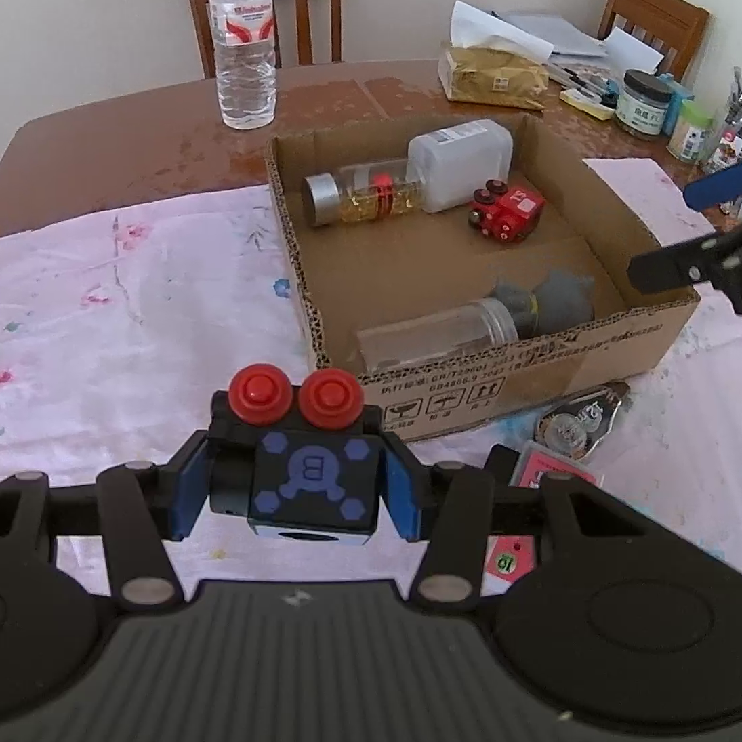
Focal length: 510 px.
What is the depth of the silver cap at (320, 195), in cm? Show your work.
Actual span ≈ 3.8 cm
Opposite edges: (318, 174), (324, 224)
Span in pixels = √((324 - 318)² + (224 - 174)²) = 50 px
Distance from the camera = focal length · actual span / span in pixels = 510 · 3.8 / 50 = 38.8 cm
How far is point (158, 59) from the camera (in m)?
1.164
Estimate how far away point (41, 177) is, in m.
0.505
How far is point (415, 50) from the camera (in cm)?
127.7
